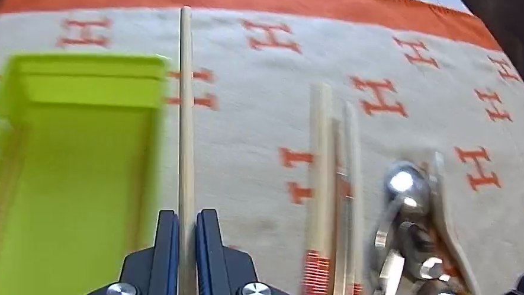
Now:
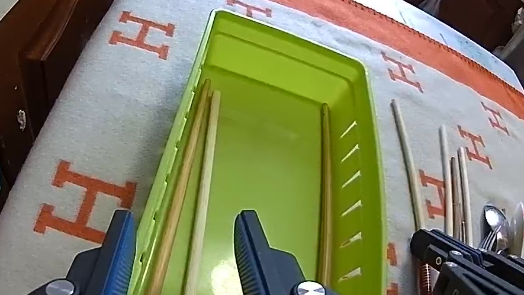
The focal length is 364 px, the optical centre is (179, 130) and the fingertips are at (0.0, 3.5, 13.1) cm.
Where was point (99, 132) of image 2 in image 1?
out of view
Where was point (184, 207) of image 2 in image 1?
[1, 248]
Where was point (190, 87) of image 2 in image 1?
out of view
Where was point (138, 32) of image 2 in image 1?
out of view
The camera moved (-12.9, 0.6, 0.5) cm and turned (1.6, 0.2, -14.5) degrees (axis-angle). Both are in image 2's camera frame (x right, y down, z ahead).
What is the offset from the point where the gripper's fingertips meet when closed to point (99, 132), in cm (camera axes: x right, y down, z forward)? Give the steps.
Match in image 1: out of view, so can't triangulate
Depth ≈ 21.3 cm
Right of the camera = (x - centre x) × depth / focal length = (99 - 179) × 21.3 / 364 = -4.7 cm
Down from the camera = (y - centre y) × depth / focal length = (132 - 130) × 21.3 / 364 = 0.1 cm
Offset = (right, down, depth) - fingertips = (-4.7, 0.1, 21.3) - (0.0, 3.5, 13.1) = (-4.7, -3.4, 8.2) cm
Would the fingertips close on that exact spot? no
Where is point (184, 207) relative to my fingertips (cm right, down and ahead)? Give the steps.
Match in image 1: (1, 248)
Lens distortion: too large to triangulate
Depth ≈ 19.2 cm
Right of the camera = (x - centre x) × depth / focal length = (184 - 179) × 19.2 / 364 = 0.3 cm
Down from the camera = (y - centre y) × depth / focal length = (207 - 130) × 19.2 / 364 = 4.1 cm
Offset = (right, down, depth) - fingertips = (0.3, 4.1, 19.2) - (0.0, 3.5, 13.1) = (0.3, 0.6, 6.1) cm
Would the fingertips close on that exact spot? no
